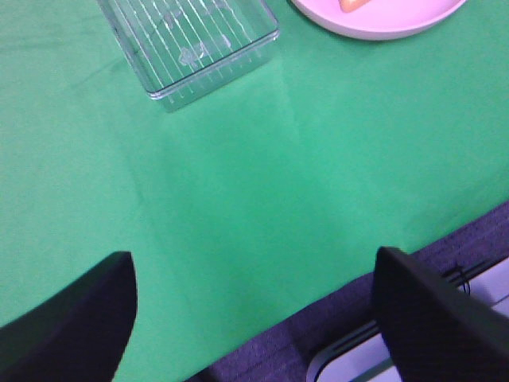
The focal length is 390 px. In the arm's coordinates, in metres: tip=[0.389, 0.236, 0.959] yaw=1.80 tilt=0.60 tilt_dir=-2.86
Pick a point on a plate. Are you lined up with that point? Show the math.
Plate: at (382, 19)
Spot straight below the gripper: (254, 270)
Gap right in the picture ≈ 0.126 m
Gap up in the picture ≈ 0.248 m
Picture right, in the arm's axes = (cos(yaw), sin(yaw)) = (cos(1.80), sin(1.80)) = (-0.227, 0.974)
Picture up, in the arm's axes = (-sin(yaw), cos(yaw)) = (-0.974, -0.227)
Move = gap right × picture right + gap up × picture up = 0.126 × (-0.227, 0.974) + 0.248 × (-0.974, -0.227) = (-0.270, 0.066) m
New position = tip + move = (0.389, 0.236) + (-0.270, 0.066) = (0.119, 0.302) m
Length of the move = √((-0.270)² + 0.066²) = 0.278 m
Lined up (within 0.02 m)? 0.278 ≥ 0.02, so no
